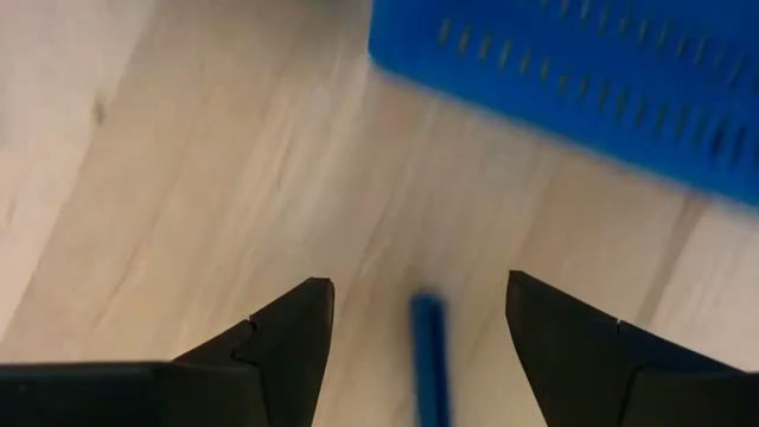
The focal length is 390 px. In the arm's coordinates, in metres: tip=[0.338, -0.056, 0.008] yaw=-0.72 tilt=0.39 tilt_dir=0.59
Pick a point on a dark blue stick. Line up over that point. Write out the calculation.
Dark blue stick: at (429, 355)
Where the gripper would land: (408, 277)
Gap right in the picture ≈ 0.007 m
Gap up in the picture ≈ -0.026 m
Picture right, in the arm's axes = (cos(yaw), sin(yaw)) = (cos(-0.72), sin(-0.72)) = (0.752, -0.659)
Picture up, in the arm's axes = (-sin(yaw), cos(yaw)) = (0.659, 0.752)
Move = gap right × picture right + gap up × picture up = 0.007 × (0.752, -0.659) + (-0.026) × (0.659, 0.752) = (-0.012, -0.024) m
Goal = tip + move = (0.338, -0.056) + (-0.012, -0.024) = (0.326, -0.080) m
Distance to move = √((-0.012)² + (-0.024)²) = 0.027 m
Lined up already (within 0.02 m)? 0.027 ≥ 0.02, so no
